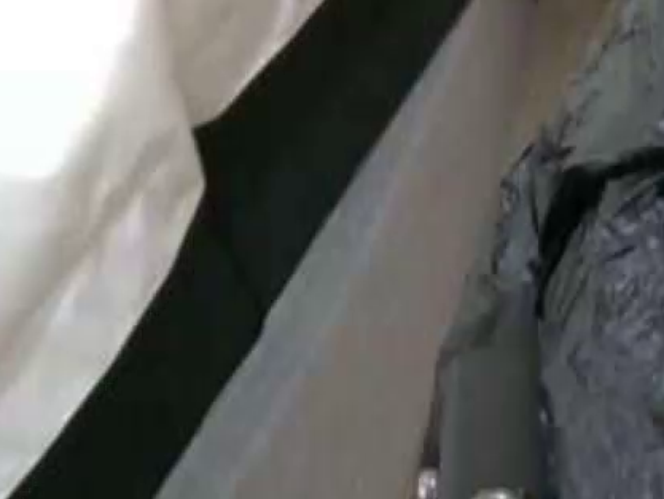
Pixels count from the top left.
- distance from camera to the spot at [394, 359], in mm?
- Approximately 637mm.
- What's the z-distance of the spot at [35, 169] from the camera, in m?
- The camera is 0.345m from the spot at [35, 169].
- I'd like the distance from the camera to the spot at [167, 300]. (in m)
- It's about 0.482m away.
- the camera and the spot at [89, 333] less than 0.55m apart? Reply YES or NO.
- YES
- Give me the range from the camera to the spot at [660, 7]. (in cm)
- I'd estimate 12.5cm.
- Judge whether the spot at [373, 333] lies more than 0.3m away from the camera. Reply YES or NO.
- YES
